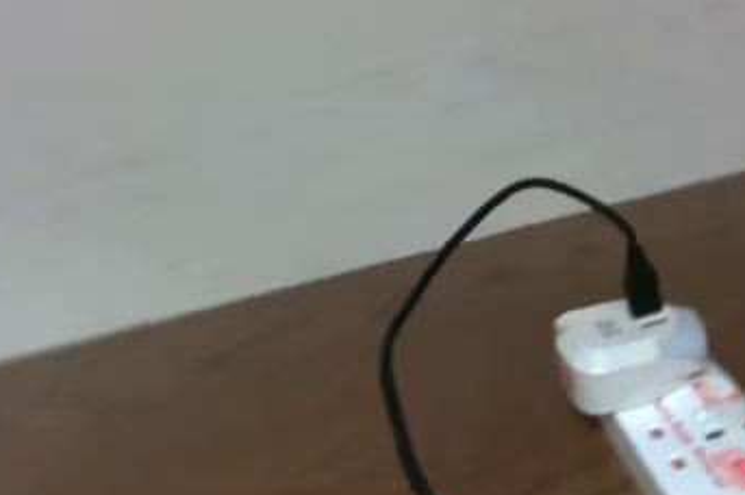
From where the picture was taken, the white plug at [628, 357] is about 33cm away.
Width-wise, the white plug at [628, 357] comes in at 7cm.
